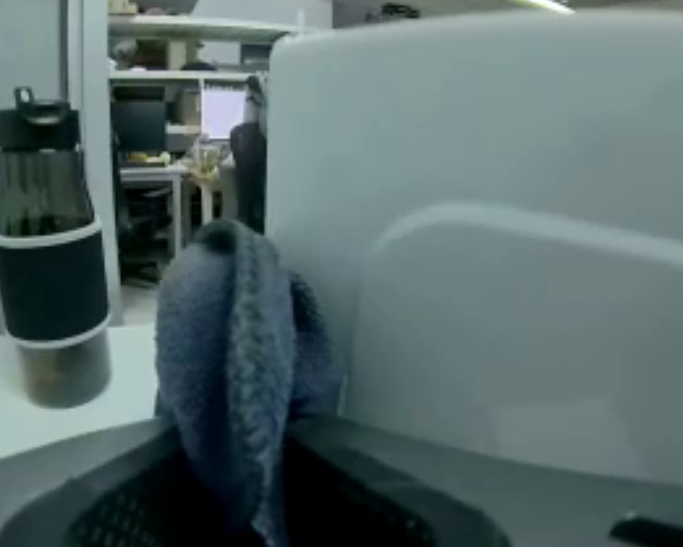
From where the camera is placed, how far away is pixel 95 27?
14.45 inches

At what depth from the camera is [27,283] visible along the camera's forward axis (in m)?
0.234

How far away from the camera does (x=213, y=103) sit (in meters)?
2.343

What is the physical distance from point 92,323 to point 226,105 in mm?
2445

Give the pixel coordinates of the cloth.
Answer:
[242, 380]

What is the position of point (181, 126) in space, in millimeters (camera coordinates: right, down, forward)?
(-1169, -1106, 2664)

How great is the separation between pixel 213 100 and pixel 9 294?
97.19 inches

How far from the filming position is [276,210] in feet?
0.399

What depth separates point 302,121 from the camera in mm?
111

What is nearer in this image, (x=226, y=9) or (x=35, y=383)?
(x=35, y=383)

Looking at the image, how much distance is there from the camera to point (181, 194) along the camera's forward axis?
7.763 feet

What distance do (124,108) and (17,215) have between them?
2.611 m

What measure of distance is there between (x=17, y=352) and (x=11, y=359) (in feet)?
0.344

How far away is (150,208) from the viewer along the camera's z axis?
2.128m

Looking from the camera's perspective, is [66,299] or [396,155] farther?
[66,299]

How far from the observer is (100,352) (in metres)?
0.298

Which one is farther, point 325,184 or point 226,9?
point 226,9

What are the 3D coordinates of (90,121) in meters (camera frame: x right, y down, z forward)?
(-0.307, -0.189, 0.402)
